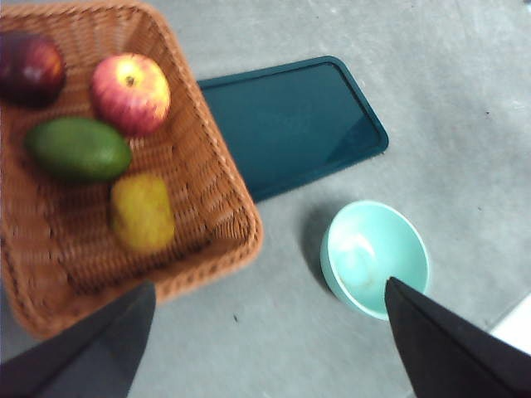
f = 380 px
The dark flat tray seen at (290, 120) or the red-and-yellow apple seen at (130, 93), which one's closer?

red-and-yellow apple

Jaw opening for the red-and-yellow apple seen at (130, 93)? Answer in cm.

6.8

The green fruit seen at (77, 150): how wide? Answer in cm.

5.5

